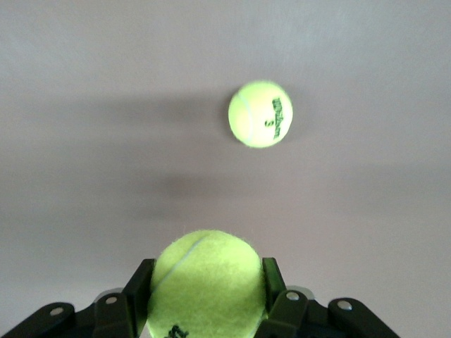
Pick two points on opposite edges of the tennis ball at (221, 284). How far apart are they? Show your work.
Physical span ≈ 5.5 cm
Edges: (151, 284), (263, 284)
Span in pixels = 263 − 151 = 112 px
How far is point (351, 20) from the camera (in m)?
0.28
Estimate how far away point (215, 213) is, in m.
0.37
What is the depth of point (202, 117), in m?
0.33
